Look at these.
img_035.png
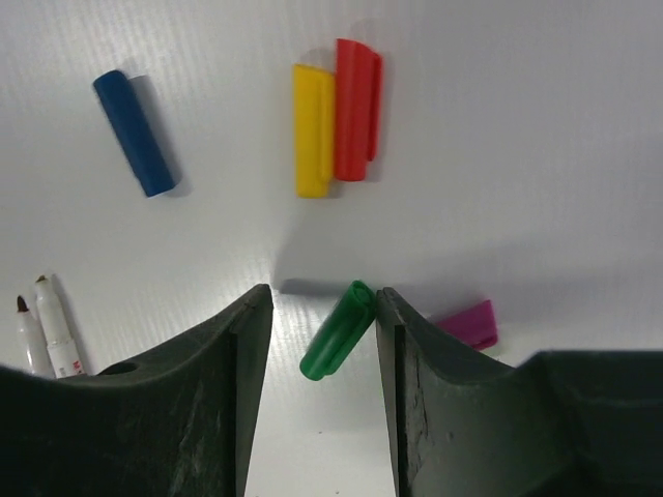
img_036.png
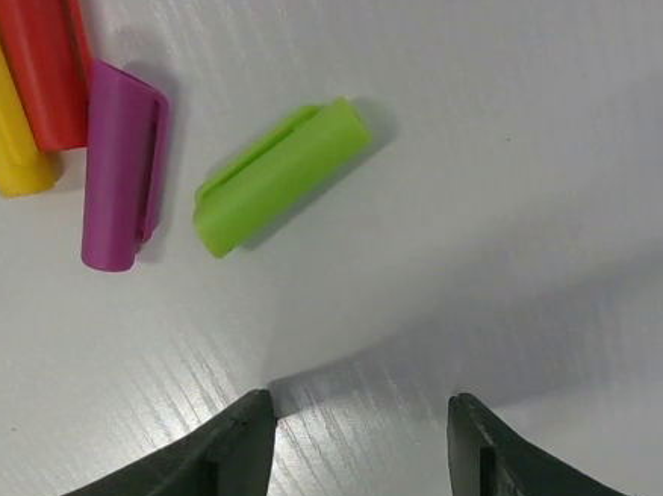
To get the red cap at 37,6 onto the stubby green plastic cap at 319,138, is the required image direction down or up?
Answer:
down
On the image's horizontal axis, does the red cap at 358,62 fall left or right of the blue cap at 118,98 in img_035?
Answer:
right
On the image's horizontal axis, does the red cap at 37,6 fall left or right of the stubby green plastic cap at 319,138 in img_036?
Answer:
left
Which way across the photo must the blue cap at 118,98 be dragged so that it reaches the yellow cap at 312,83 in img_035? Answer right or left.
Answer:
right
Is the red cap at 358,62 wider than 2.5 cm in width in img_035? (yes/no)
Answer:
no
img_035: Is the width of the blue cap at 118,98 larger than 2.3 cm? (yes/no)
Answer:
no
